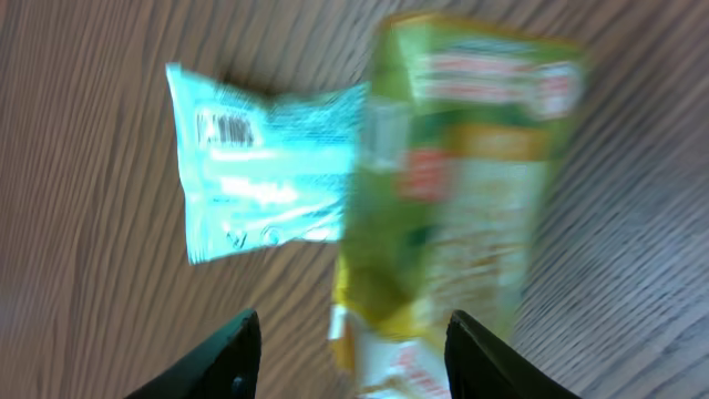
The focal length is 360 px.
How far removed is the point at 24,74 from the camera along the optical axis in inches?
8.62

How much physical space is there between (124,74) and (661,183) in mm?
261

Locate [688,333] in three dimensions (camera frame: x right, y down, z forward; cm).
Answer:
(14.3, 5.7, 15.1)

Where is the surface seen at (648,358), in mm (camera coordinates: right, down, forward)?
(132, 71, 159)

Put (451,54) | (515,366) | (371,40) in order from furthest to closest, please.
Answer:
(371,40)
(451,54)
(515,366)

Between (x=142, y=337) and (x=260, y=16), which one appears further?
(x=142, y=337)

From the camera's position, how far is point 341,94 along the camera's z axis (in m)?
0.165

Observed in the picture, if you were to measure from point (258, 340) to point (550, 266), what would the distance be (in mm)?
130

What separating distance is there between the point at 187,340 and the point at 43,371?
0.173 metres

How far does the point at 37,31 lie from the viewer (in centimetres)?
20.7

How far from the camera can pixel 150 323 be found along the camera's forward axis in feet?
0.812

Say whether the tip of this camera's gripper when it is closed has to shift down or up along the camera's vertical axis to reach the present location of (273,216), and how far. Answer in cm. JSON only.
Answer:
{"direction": "up", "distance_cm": 2.6}

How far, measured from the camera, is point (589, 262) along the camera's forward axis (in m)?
0.154

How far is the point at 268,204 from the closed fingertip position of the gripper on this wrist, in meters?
0.088

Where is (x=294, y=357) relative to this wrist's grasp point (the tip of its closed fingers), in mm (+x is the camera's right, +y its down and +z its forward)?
(-35, 62, 123)

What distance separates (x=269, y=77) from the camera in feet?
0.567

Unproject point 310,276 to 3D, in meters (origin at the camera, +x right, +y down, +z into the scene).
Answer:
(-0.022, 0.043, 0.198)

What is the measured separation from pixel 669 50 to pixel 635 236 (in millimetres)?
71

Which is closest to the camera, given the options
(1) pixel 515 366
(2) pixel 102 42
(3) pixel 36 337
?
(1) pixel 515 366

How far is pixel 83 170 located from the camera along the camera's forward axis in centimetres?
22.7

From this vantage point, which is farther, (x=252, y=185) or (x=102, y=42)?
(x=102, y=42)

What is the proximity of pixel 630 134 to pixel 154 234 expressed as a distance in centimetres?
25.1

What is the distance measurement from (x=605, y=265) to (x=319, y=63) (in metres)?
0.153

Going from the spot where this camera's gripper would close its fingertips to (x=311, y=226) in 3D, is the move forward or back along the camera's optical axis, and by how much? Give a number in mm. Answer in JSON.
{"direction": "forward", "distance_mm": 80}

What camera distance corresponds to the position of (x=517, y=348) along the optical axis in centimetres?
17.5

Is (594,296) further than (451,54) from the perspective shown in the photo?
Yes

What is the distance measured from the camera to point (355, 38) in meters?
0.157
